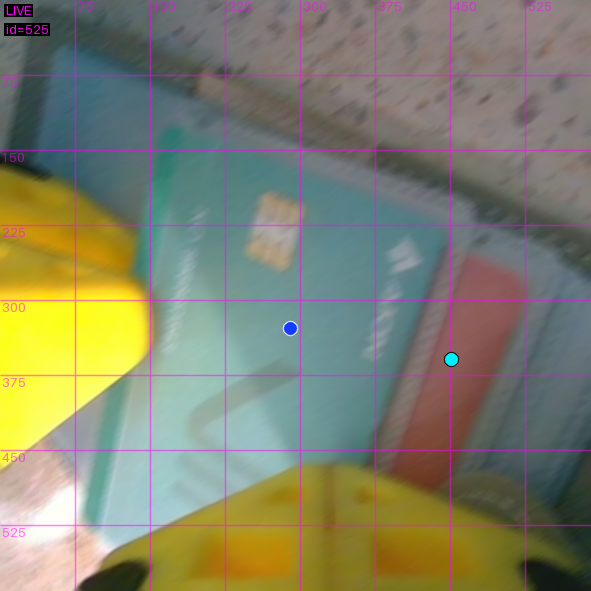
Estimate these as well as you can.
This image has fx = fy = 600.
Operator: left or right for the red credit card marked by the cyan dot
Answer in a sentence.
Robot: With the gripper as reference, the red credit card marked by the cyan dot sits to the right.
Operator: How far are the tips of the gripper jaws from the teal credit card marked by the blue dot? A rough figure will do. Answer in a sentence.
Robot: From the fingertips, the distance to the teal credit card marked by the blue dot comes to 1 inch.
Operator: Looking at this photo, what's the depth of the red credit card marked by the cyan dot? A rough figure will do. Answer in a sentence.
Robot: The camera sees the red credit card marked by the cyan dot at a depth of 3 inches.
